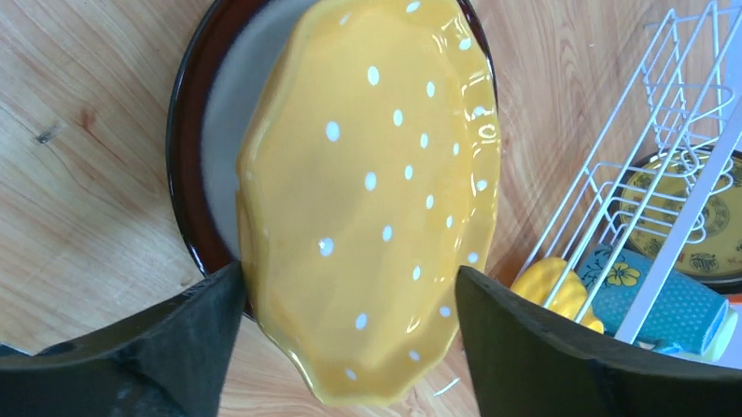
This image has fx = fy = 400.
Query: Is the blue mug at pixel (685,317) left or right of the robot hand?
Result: Right.
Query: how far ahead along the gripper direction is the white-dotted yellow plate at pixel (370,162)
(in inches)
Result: About 1.8 inches.
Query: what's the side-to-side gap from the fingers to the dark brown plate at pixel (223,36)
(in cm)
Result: 5.0 centimeters to the left.
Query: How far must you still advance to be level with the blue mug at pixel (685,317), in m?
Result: About 0.070 meters.
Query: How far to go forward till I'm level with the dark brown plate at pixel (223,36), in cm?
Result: About 7.6 centimeters.
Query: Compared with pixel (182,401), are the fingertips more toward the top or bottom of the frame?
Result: Top.
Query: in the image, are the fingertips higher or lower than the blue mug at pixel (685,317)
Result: Higher.
